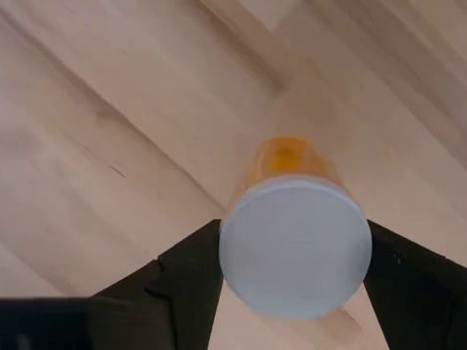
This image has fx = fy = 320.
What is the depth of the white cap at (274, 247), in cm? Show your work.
Real span ≈ 4.3 cm
Opposite edges: (220, 247), (371, 247)
Apparent span = 371 - 220 = 151 px
Depth = focal length * real span / apparent span = 320 * 4.3 / 151 = 9.1 cm
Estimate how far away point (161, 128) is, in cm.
19.1
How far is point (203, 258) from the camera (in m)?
0.078
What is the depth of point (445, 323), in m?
0.062
